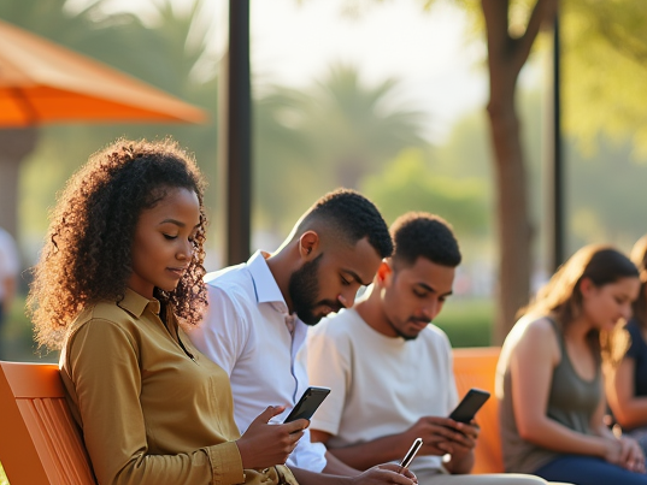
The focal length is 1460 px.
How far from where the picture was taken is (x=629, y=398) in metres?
7.07

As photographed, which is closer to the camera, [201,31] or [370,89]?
[201,31]

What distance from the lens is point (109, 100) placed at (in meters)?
11.6

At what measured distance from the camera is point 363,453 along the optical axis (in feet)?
16.2

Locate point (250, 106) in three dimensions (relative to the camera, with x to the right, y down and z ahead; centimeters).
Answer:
(-34, -63, 679)

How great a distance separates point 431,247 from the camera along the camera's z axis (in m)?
5.09

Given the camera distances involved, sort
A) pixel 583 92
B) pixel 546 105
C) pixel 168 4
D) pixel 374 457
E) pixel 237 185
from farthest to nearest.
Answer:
pixel 168 4 > pixel 583 92 > pixel 546 105 > pixel 237 185 > pixel 374 457

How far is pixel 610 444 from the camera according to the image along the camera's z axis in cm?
612

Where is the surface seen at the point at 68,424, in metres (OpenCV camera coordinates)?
(-0.69, 0.49, 3.93)

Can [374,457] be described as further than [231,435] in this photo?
Yes

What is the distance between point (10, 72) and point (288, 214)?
4358cm

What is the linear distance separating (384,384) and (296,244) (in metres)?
0.83

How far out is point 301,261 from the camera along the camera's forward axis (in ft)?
14.7

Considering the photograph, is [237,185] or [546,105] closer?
[237,185]

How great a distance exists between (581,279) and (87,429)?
9.48ft

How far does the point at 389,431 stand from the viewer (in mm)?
5068

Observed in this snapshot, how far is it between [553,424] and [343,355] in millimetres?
1286

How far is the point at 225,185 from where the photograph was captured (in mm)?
6680

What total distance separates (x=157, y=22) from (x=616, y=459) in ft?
138

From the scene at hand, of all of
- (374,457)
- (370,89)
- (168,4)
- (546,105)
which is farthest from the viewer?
(370,89)

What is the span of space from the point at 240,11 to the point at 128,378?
3.14m

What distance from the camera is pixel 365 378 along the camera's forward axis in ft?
16.6

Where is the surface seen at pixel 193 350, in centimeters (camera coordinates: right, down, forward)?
(-36, 30, 405)
